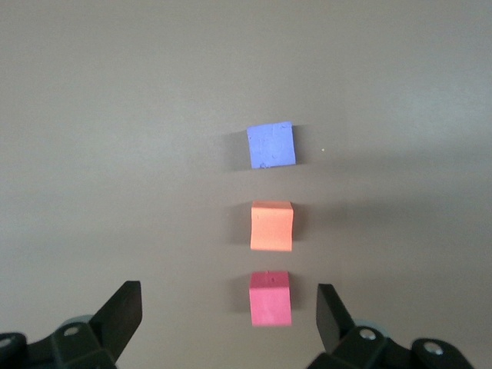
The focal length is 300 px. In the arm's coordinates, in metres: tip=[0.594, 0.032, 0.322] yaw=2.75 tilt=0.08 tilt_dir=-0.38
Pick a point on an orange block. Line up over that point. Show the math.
Orange block: at (272, 217)
Going straight down, the gripper lands at: (255, 214)
Offset right in the picture ≈ 0.025 m
Offset up in the picture ≈ -0.005 m
Picture right, in the arm's axes = (cos(yaw), sin(yaw)) = (cos(2.75), sin(2.75)) = (-0.924, 0.382)
Picture up, in the arm's axes = (-sin(yaw), cos(yaw)) = (-0.382, -0.924)
Move = offset right * picture right + offset up * picture up = 0.025 * (-0.924, 0.382) + (-0.005) * (-0.382, -0.924) = (-0.021, 0.014) m
Target = tip + move = (0.594, 0.032) + (-0.021, 0.014) = (0.573, 0.046) m
Distance to move = sqrt((-0.021)^2 + 0.014^2) = 0.025 m
Lined up to begin with (within 0.02 m)? 0.025 >= 0.02, so no
